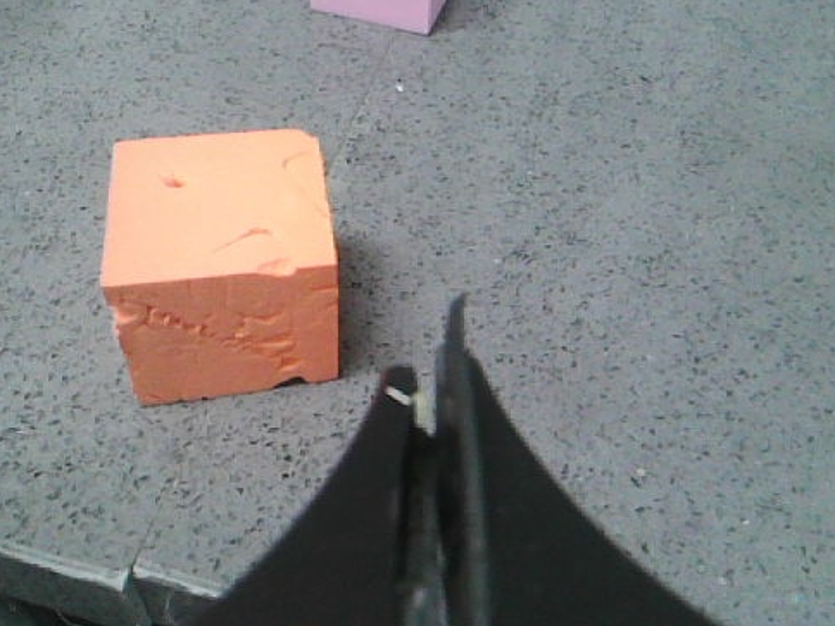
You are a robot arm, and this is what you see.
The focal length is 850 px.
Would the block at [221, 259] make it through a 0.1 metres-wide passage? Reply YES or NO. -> YES
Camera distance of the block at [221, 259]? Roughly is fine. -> 0.24 metres
